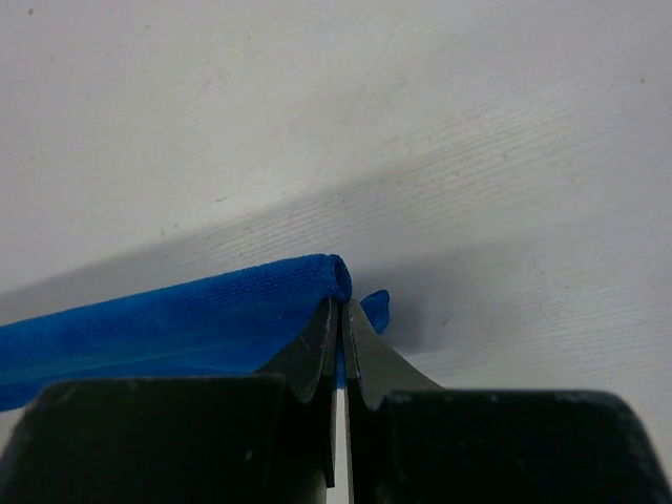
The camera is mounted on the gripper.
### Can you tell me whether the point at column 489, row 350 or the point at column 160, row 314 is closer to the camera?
point at column 160, row 314

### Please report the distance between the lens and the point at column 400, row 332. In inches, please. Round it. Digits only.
11

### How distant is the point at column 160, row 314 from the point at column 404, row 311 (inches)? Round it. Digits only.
6

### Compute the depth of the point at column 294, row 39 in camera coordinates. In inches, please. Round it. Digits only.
11

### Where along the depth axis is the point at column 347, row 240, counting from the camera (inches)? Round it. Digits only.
11

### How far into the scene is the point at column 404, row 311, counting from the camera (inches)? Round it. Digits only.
10

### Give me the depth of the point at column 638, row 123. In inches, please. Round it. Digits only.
8

